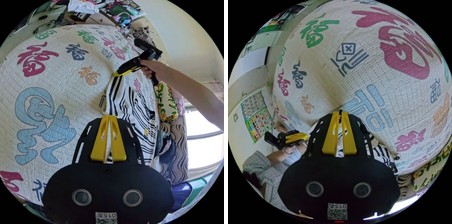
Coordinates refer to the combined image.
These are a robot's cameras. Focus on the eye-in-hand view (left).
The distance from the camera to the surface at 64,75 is 5.0 inches.
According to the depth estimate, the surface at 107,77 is 8.8 inches from the camera.
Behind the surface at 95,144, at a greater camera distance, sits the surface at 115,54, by 8.7 inches.
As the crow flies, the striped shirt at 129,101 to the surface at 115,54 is 9.9 inches.
